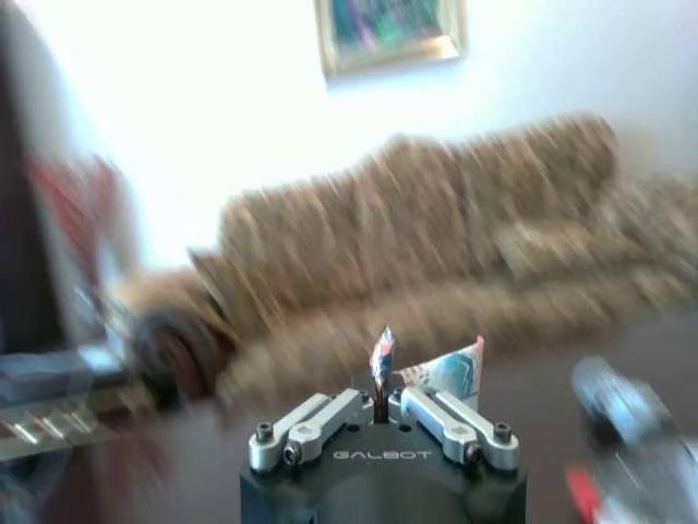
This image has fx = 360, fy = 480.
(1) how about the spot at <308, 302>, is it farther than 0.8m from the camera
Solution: Yes
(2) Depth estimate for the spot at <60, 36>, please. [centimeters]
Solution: 206.4cm.
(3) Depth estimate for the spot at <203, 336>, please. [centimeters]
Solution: That's 127.1cm.
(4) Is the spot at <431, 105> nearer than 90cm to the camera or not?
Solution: No
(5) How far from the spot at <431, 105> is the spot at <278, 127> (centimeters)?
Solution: Around 89.6cm.
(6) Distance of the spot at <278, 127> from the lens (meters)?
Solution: I'd estimate 2.086m.
